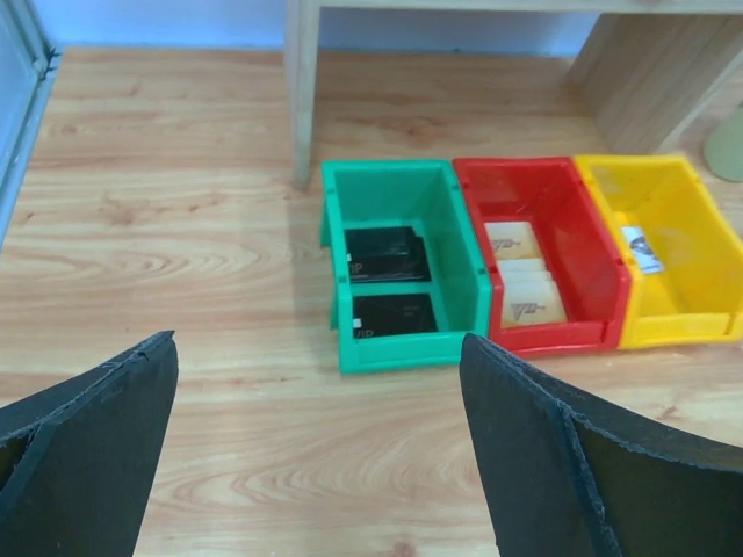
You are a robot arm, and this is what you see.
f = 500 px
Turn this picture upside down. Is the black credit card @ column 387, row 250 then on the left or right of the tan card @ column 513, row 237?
Right
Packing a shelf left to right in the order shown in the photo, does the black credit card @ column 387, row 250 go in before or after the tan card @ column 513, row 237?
Before
